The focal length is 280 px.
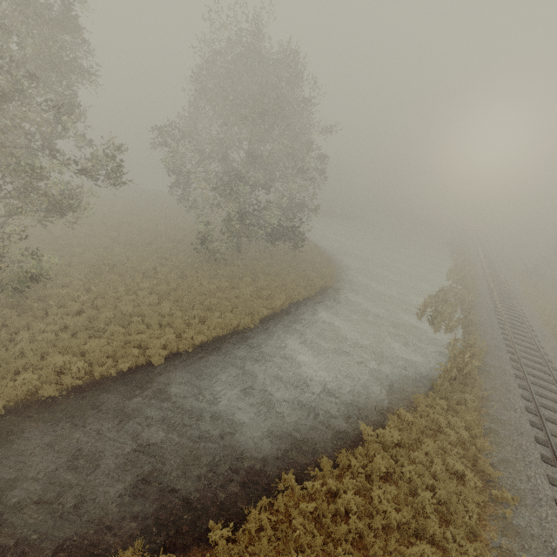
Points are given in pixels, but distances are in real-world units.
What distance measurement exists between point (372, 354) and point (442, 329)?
8.33 meters

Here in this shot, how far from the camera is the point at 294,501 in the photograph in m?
8.44

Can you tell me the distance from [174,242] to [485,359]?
26.5 metres

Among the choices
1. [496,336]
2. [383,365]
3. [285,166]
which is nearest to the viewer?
[383,365]

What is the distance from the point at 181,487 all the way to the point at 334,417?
6.28 meters

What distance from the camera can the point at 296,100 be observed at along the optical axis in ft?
64.7

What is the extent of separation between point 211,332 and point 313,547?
10.2 meters

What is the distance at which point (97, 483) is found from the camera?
8070 millimetres

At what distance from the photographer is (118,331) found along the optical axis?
44.4ft

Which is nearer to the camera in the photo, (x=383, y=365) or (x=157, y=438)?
(x=157, y=438)

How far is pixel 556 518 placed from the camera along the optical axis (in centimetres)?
865

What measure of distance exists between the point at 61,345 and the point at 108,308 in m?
3.14

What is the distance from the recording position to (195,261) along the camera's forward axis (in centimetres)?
2366

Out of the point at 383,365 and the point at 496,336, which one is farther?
the point at 496,336

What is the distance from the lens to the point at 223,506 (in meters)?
8.05

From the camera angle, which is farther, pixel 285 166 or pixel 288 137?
pixel 285 166

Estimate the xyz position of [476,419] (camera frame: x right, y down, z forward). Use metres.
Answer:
(8.96, 6.36, 12.60)

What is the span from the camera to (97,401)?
10.4 metres

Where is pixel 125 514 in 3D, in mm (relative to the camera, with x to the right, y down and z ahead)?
(-4111, 6360, 7496)

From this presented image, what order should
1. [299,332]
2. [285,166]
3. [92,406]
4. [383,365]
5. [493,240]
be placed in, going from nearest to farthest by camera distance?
[92,406], [383,365], [299,332], [285,166], [493,240]
